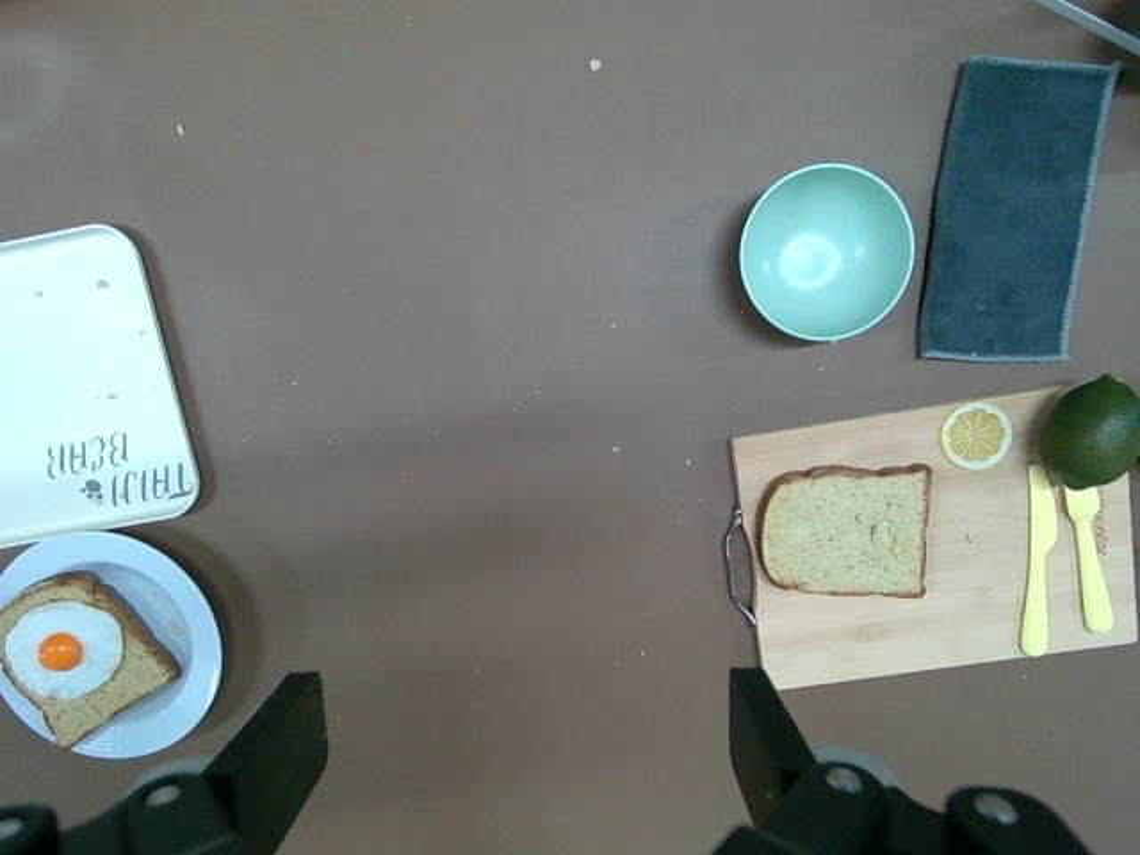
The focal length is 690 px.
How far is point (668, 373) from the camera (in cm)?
59.8
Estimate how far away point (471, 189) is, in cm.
58.2
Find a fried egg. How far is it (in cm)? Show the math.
Pixel: (68, 656)
Opposite edges: (29, 611), (101, 683)
Apparent size = √((101 − 29)² + (683 − 611)²) = 102 px
Physical size ≈ 8.7 cm
Distance from the camera = focal length × physical size ÷ apparent size = 690 × 8.7 ÷ 102 = 58.9 cm
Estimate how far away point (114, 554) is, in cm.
61.1
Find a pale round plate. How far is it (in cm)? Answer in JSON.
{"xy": [186, 624], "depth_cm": 62.8}
